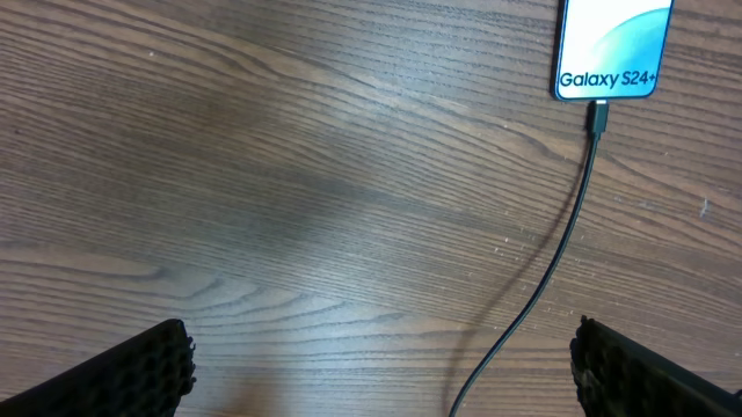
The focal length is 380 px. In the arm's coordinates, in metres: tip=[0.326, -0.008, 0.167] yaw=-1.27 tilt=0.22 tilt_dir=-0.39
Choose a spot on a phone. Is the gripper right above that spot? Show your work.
Phone: at (611, 38)
Spot straight below the gripper: (335, 186)
Gap right in the image ≈ 0.182 m
Gap up in the image ≈ 0.098 m
Image right, in the arm's axes = (cos(yaw), sin(yaw)) = (cos(-1.27), sin(-1.27)) = (0.296, -0.955)
Image up, in the arm's axes = (-sin(yaw), cos(yaw)) = (0.955, 0.296)
Move = gap right * image right + gap up * image up = 0.182 * (0.296, -0.955) + 0.098 * (0.955, 0.296) = (0.147, -0.145) m
Goal = tip + move = (0.326, -0.008) + (0.147, -0.145) = (0.473, -0.153) m
Length of the move = sqrt(0.147^2 + (-0.145)^2) = 0.206 m
Lined up (within 0.02 m)? 0.206 >= 0.02, so no
